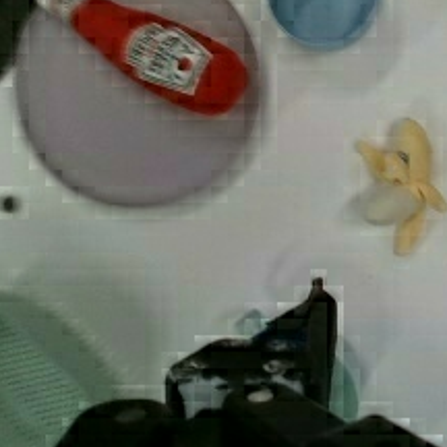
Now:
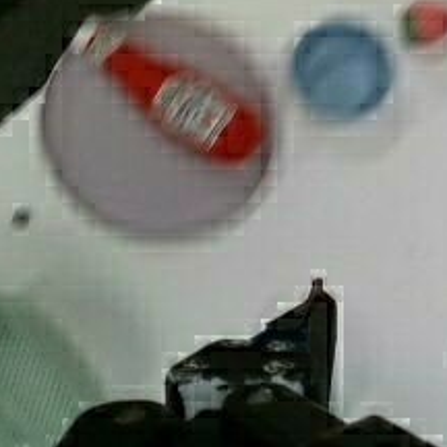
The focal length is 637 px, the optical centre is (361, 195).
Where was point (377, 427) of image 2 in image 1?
on the gripper
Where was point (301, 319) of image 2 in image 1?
on the gripper
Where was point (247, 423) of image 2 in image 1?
on the gripper
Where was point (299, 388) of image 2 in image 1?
on the gripper
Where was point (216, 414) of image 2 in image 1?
on the gripper
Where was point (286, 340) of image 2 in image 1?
on the gripper
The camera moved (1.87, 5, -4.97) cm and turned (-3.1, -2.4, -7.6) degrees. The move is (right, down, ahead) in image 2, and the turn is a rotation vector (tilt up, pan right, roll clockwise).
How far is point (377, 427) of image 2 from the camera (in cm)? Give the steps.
Match in image 1: it moves with the camera, so can't triangulate
Depth by eye: about 8.5 cm
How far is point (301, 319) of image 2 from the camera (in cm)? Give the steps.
Match in image 1: it moves with the camera, so can't triangulate
Depth by eye: about 13.6 cm
